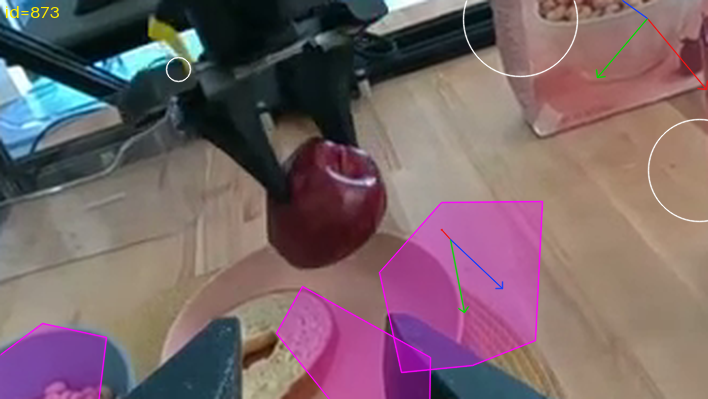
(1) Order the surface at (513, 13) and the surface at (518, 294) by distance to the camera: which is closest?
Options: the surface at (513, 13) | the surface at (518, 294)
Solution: the surface at (518, 294)
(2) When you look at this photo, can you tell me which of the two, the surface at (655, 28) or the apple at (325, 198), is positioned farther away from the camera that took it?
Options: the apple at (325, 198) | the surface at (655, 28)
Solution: the surface at (655, 28)
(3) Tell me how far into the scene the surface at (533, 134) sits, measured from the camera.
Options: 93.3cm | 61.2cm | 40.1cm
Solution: 61.2cm
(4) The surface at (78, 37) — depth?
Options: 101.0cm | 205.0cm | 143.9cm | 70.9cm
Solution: 101.0cm
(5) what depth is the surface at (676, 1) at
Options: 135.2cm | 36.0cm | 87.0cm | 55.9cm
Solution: 55.9cm
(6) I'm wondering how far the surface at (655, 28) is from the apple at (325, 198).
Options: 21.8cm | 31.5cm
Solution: 31.5cm
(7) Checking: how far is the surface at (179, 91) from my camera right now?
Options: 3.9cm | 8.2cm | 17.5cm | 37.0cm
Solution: 37.0cm
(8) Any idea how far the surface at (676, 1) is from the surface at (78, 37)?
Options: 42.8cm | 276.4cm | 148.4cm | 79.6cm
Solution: 79.6cm
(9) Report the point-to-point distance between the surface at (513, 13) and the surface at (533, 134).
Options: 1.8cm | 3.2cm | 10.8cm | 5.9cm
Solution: 10.8cm
